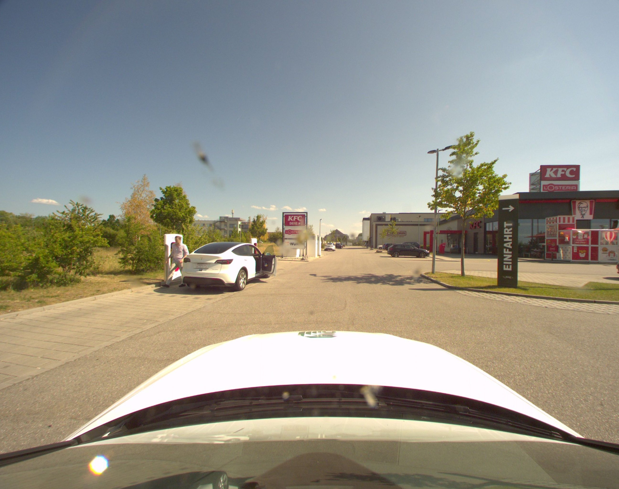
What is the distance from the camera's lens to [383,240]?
59.7m

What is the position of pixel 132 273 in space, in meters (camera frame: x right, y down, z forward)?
(-7.60, 1.24, 9.71)

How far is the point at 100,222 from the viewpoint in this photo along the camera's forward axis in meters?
26.8

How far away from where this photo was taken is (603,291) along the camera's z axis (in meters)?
7.38

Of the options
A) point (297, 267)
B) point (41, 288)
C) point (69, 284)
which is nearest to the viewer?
point (41, 288)

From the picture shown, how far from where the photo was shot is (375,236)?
60039mm

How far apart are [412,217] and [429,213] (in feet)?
14.6

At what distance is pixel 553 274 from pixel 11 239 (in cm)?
2200

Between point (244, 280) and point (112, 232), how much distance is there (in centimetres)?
3359

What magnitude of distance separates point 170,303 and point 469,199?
38.8ft

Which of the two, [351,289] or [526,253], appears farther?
[526,253]

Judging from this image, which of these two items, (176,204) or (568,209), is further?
(568,209)

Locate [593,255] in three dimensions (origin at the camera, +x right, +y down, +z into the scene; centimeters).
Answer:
(2165, 93, 1792)

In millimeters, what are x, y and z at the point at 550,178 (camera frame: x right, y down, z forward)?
(53012, -14209, 51879)

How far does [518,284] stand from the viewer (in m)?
8.20

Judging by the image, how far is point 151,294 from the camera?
6.93m

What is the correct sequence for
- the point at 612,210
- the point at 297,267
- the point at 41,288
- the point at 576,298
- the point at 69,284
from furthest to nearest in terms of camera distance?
the point at 612,210 → the point at 297,267 → the point at 69,284 → the point at 41,288 → the point at 576,298

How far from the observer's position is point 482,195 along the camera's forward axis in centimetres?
888

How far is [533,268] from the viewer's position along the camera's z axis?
1444 cm

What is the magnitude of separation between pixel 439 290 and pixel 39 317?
391 inches

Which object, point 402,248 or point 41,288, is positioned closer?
point 41,288

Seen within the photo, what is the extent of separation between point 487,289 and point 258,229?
33.0 m

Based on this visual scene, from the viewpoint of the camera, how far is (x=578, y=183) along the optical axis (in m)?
51.4
